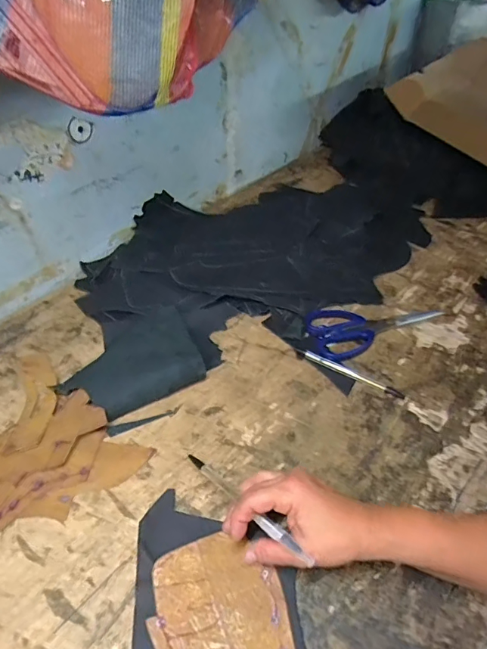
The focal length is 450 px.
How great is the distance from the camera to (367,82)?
99.4cm

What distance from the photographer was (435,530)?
1.148ft

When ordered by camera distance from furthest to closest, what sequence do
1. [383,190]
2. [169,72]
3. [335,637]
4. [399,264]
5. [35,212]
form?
[383,190] → [399,264] → [35,212] → [169,72] → [335,637]

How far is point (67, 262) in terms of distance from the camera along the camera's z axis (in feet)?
2.129

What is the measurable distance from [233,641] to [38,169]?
0.541 m

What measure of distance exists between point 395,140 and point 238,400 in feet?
2.128

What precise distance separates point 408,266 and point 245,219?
26.3 centimetres

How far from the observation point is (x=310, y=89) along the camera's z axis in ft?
2.862

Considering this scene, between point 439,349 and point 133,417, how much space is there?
38.1 centimetres

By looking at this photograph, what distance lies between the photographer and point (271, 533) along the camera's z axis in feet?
1.178

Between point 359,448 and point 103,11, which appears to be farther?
point 359,448

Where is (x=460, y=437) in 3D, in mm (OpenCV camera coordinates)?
(230, 120, 475)

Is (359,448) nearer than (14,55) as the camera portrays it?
No

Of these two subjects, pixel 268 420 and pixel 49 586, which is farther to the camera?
pixel 268 420

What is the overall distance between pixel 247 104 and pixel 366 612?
0.729 meters

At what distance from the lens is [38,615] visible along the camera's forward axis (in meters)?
0.355

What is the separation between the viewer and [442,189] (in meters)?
0.791

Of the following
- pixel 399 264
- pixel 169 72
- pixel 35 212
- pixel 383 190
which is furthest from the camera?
pixel 383 190

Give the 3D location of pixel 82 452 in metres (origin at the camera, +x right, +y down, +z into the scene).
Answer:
(-0.163, 0.129, 0.452)

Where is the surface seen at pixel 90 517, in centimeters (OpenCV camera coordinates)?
(-14.0, 17.7, 41.0)

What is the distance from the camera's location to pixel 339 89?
949 millimetres

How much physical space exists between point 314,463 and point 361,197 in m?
0.507

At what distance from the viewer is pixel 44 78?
370mm
